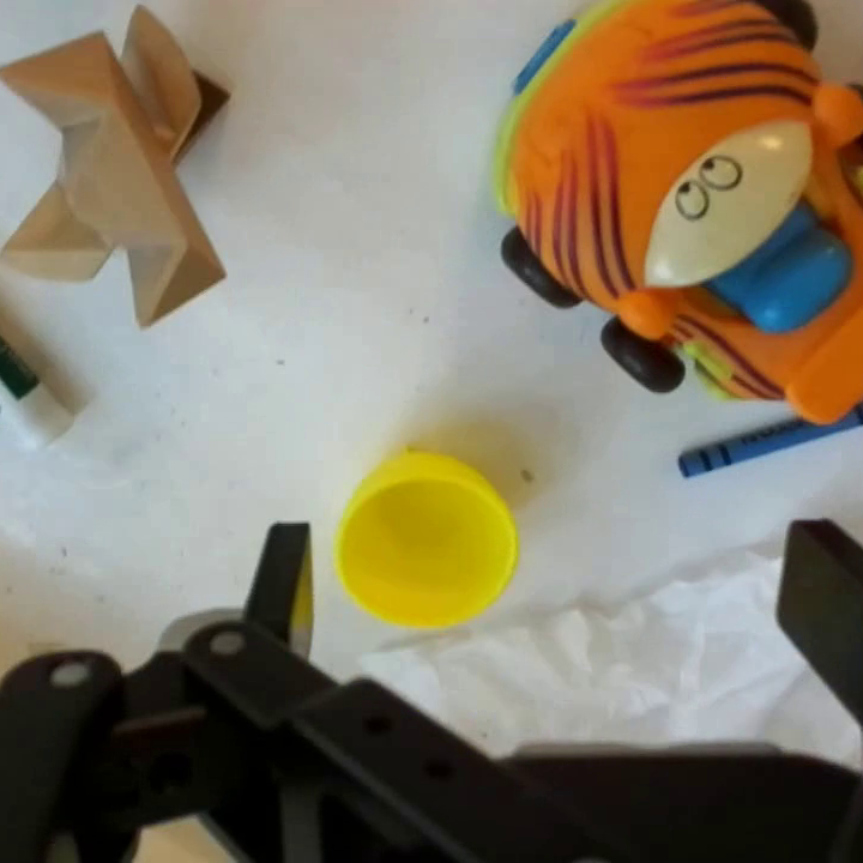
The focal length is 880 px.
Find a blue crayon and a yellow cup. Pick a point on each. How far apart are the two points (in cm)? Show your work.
Blue crayon: pixel (729, 454), depth ≈ 30.0 cm
Yellow cup: pixel (426, 551), depth ≈ 30.9 cm
Offset in the image plane ≈ 10.9 cm
Depth offset = 30.9 − 30.0 = 0.9 cm
Straight-line distance = √(offset in the image plane² + depth offset²) = √(10.9² + 0.9²) = 10.9 cm
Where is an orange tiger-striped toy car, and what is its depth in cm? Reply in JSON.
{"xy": [573, 144], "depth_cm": 21.4}
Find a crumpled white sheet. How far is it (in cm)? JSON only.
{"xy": [633, 671], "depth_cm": 33.2}
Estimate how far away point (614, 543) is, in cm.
32.1
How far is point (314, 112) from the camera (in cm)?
25.6
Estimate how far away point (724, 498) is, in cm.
31.3
